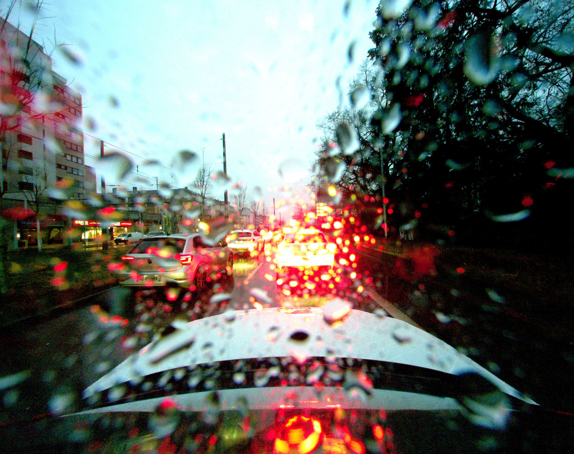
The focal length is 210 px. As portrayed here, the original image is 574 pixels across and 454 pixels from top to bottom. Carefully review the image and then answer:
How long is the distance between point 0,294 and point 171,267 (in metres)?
4.46

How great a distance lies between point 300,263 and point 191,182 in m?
11.6

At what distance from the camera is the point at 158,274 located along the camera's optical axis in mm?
4590

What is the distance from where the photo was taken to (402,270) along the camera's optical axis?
23.8 ft

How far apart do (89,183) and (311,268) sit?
264ft

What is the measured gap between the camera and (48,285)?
19.4ft

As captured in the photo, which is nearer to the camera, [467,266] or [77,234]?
[467,266]

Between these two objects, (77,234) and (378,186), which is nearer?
(378,186)

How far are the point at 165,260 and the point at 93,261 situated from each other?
9.26m

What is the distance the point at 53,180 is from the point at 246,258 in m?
55.0

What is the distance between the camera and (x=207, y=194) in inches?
570

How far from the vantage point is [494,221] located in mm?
6310

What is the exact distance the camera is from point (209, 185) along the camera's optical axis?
48.1 feet

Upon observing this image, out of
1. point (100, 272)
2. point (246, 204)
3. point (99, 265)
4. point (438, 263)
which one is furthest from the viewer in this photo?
point (246, 204)

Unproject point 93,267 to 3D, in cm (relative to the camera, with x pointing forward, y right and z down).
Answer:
(872, -804, 169)

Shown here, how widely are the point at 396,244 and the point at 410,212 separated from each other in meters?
5.20

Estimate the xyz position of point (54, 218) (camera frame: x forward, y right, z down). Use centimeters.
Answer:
(3645, -4013, -117)

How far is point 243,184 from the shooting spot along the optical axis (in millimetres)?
24974

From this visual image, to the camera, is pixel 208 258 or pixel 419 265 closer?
pixel 208 258

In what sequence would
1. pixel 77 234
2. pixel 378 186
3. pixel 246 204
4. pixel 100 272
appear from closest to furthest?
pixel 100 272 < pixel 378 186 < pixel 246 204 < pixel 77 234

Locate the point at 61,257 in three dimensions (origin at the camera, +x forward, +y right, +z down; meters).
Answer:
(13.75, -14.72, 2.00)

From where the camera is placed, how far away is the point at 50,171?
42056 millimetres

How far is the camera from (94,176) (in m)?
62.4
